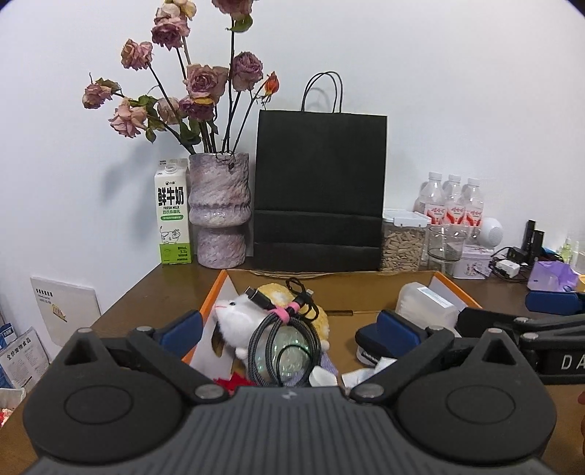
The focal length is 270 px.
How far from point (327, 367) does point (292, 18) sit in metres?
0.725

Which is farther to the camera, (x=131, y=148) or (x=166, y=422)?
(x=131, y=148)

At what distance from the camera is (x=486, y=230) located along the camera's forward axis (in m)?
0.581

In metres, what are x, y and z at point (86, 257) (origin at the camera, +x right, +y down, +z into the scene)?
(-0.665, 0.043, 0.705)

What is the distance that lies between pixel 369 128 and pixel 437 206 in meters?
0.253

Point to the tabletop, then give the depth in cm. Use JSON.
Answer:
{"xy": [154, 292], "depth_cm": 45.0}

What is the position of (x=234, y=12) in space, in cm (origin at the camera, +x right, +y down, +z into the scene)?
(-8.5, -34.9, 29.3)

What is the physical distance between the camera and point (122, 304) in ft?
1.305

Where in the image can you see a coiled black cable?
(282, 340)

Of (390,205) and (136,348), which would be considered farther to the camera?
(390,205)

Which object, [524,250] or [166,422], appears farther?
[524,250]

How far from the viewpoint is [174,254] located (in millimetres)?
579

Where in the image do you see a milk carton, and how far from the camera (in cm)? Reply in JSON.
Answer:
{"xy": [173, 214], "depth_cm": 55.5}

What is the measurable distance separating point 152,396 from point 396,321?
4.26 inches

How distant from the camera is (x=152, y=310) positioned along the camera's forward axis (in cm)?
39.2

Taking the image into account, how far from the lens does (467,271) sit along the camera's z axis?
0.531 metres

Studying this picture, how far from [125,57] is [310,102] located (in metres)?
0.418

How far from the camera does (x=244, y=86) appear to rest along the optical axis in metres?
0.412

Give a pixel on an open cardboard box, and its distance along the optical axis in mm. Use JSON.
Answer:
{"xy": [351, 289], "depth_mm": 398}

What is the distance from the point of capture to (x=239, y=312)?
0.255m

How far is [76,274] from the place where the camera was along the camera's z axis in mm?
725

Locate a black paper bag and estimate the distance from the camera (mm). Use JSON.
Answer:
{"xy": [320, 190], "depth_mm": 520}
